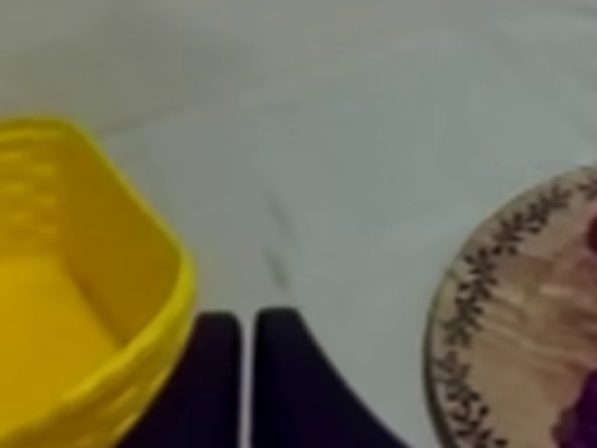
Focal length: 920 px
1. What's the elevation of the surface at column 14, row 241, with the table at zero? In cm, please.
2.3
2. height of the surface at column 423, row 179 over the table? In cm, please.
0.0
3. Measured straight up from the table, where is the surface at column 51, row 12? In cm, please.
11.7
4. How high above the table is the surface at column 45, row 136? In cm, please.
9.9
